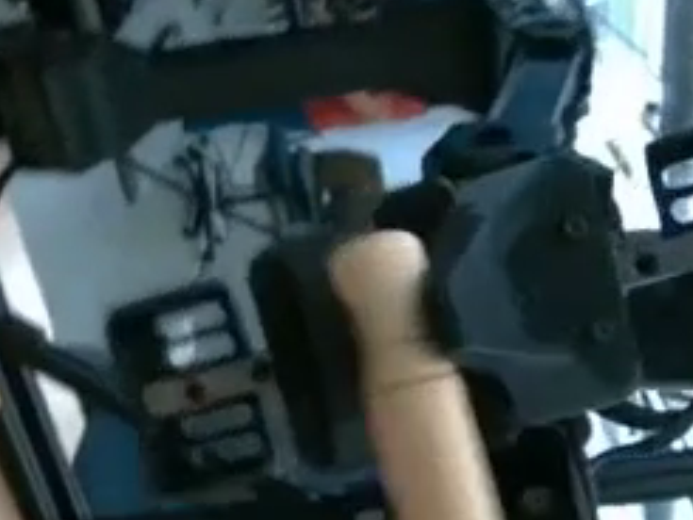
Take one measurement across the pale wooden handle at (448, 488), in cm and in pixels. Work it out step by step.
Actual size ≈ 2.2 cm
Opposite edges: (392, 505), (489, 477)
Size in the image = √((489 − 392)² + (505 − 477)²) = 101 px
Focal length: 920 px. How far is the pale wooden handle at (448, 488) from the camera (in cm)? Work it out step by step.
Distance from the camera = focal length × actual size ÷ size in the image = 920 × 2.2 ÷ 101 = 20.0 cm
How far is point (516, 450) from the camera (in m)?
0.245
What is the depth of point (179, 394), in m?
0.260
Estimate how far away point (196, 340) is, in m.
0.263
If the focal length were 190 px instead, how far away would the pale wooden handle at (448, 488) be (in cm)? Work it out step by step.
Distance from the camera = focal length × actual size ÷ size in the image = 190 × 2.2 ÷ 101 = 4.1 cm
